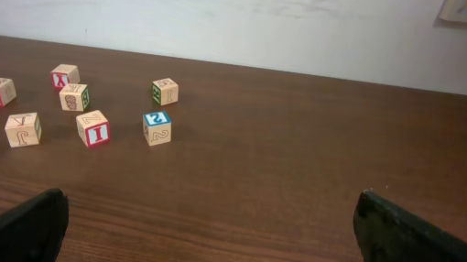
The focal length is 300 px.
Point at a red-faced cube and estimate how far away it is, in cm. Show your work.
Location: (93, 125)
Endpoints: (88, 113), (99, 144)
Size in the image = √((99 - 88)² + (144 - 113)²) = 33 px
Actual size ≈ 4.2 cm
Distance from the camera = focal length × actual size / size in the image = 300 × 4.2 / 33 = 38.2 cm
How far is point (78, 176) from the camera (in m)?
0.33
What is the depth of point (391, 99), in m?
0.56
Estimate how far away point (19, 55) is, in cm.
59.0
